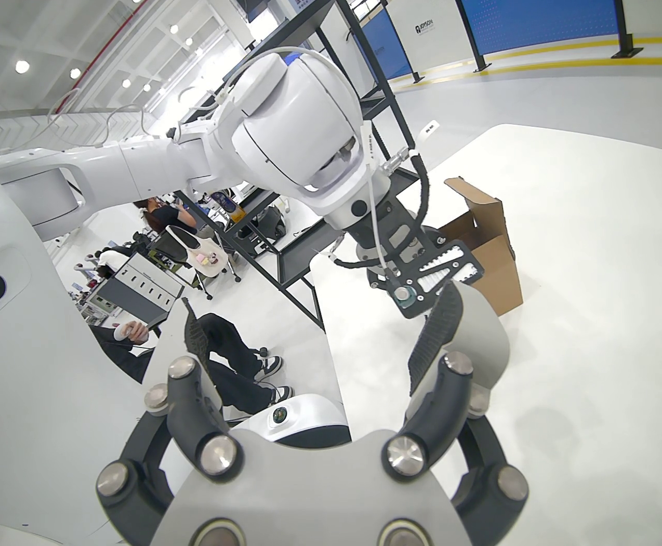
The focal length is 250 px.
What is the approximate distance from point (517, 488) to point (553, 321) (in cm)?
30.5

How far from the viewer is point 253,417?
2.577ft

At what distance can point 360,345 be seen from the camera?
42.6cm

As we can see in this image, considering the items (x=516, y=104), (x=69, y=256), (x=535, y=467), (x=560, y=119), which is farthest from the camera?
(x=69, y=256)

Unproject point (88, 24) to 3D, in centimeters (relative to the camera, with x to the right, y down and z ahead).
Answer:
(-305.9, -317.6, 275.1)

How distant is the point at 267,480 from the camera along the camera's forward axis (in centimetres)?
5.6

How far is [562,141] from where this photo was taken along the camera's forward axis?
0.466 m

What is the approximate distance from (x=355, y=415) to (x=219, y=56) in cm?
629.1

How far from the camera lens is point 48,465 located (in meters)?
0.211

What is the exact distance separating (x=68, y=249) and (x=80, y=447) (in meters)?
4.773

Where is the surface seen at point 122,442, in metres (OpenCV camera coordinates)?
(-0.251, 0.205, 0.282)

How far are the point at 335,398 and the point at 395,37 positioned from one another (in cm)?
464.5

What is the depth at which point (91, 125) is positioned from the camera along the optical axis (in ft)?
12.637

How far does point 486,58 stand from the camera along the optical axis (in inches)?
102.68

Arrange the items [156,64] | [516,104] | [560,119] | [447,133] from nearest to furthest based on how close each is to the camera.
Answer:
[560,119], [516,104], [447,133], [156,64]

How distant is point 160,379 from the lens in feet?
0.266

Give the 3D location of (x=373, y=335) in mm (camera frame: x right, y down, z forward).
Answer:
(66, 111, 425)

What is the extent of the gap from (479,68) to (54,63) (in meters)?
5.225

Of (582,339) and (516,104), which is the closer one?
(582,339)

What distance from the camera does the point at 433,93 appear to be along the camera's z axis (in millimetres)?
3084

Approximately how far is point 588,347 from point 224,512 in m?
0.355

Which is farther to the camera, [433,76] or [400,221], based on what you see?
[433,76]

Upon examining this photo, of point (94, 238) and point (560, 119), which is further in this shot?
point (94, 238)
